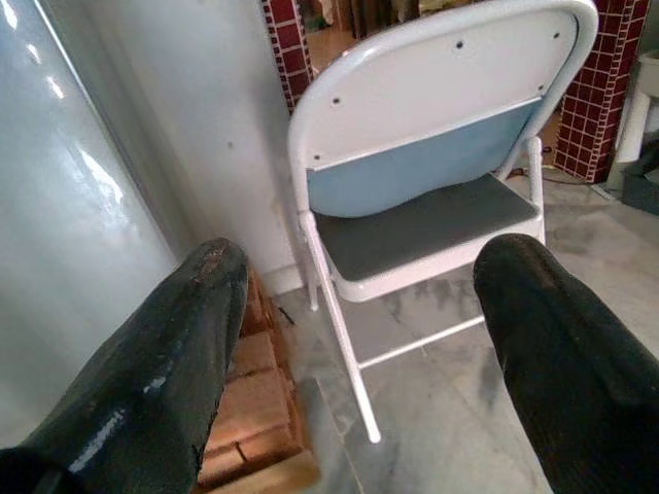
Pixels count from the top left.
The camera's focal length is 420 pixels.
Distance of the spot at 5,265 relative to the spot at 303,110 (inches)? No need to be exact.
17 inches
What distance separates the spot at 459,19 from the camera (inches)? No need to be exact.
17 inches
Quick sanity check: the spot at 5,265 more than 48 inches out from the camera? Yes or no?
no
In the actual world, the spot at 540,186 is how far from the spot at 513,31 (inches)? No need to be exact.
13 inches
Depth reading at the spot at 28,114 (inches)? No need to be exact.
19 inches
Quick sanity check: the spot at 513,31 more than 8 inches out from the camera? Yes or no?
yes
